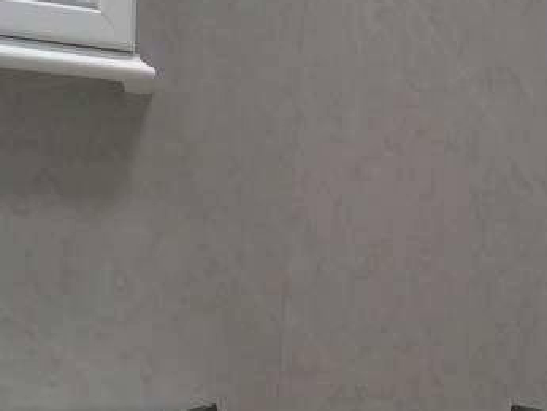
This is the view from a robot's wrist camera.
pixel 322,272 camera depth:
29.7 inches
spatial distance pixel 5,280 to pixel 400,286:
18.0 inches
distance pixel 446,399 to pixel 286,341:
9.5 inches
camera range to pixel 5,280:
27.0 inches
pixel 446,399 range from camera:
31.4 inches
pixel 400,286 distance from lens:
30.5 inches
